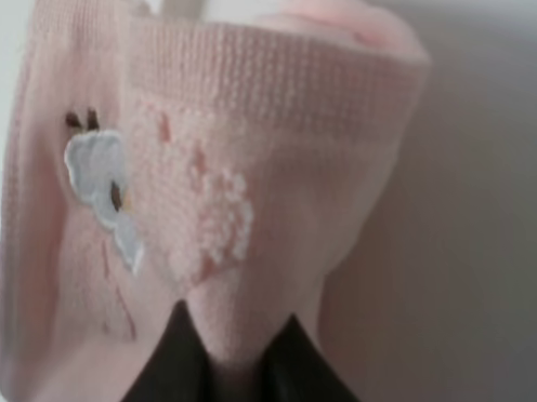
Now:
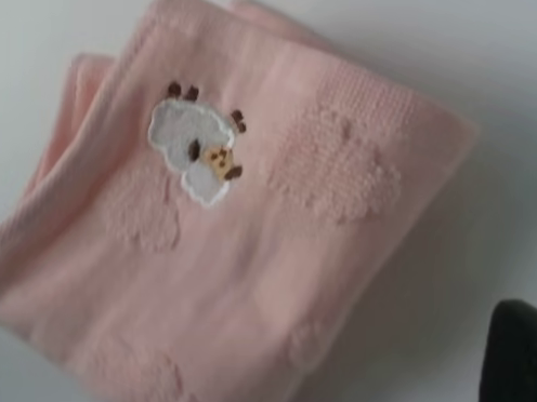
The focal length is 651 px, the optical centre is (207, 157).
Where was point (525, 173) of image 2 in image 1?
out of view
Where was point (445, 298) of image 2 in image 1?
out of view
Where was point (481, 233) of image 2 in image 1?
out of view
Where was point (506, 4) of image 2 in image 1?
out of view
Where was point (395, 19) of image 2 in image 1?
out of view
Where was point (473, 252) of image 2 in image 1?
out of view
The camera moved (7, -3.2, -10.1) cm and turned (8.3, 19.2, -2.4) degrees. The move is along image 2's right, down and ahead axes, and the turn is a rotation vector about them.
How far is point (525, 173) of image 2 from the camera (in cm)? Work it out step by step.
Same point in image 1: out of view, so can't triangulate
Depth by eye ~ 17.6 cm
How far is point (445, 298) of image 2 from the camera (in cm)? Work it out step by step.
Same point in image 1: out of view, so can't triangulate
Depth by eye ~ 18.1 cm
